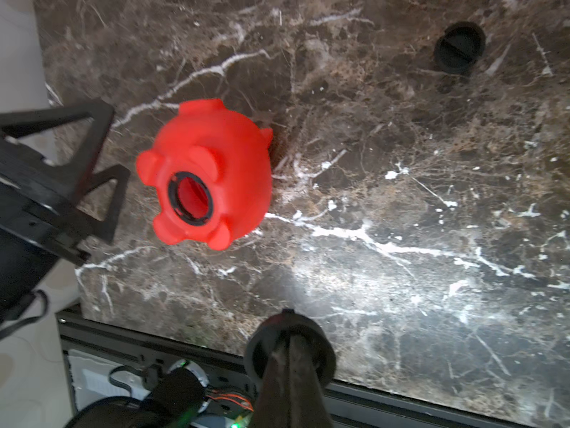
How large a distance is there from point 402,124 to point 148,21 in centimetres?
32.2

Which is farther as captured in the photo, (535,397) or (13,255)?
(535,397)

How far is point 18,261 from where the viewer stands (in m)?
0.16

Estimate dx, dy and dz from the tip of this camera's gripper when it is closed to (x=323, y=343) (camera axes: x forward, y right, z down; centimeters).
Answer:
(-0.9, 1.1, -0.6)

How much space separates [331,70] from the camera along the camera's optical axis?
0.762 feet

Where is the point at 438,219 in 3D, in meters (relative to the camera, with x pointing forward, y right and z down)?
(0.219, 0.142, 0.005)

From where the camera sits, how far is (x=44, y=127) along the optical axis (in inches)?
6.51

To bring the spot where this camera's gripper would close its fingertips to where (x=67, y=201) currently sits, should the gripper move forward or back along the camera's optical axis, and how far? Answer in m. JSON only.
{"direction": "forward", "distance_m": 0.054}

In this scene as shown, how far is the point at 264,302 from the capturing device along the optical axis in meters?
0.30

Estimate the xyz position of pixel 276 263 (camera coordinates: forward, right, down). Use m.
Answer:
(0.283, -0.009, 0.055)

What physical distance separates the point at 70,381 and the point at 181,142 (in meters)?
0.56

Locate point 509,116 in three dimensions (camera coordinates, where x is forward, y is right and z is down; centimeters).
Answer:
(19.1, 18.3, -7.4)

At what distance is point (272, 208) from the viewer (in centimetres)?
27.5

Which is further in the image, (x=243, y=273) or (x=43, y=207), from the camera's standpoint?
(x=243, y=273)

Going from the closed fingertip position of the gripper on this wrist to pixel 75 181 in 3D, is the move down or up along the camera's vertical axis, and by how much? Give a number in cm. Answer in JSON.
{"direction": "up", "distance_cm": 6.9}

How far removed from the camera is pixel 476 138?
0.20 m

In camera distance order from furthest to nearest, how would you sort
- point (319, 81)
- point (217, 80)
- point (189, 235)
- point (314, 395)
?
1. point (217, 80)
2. point (319, 81)
3. point (189, 235)
4. point (314, 395)

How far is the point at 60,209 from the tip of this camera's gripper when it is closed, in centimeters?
16.0

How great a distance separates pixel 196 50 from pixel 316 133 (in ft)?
0.56

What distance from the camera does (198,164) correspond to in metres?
0.17

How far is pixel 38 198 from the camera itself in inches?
5.67

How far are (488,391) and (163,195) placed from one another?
34.3cm

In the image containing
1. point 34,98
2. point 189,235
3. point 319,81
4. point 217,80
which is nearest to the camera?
point 189,235

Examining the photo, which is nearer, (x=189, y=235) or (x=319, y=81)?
(x=189, y=235)

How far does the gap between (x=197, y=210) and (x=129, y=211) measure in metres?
0.21

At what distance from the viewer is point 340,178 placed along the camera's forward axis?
244 mm

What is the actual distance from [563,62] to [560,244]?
13.2 centimetres
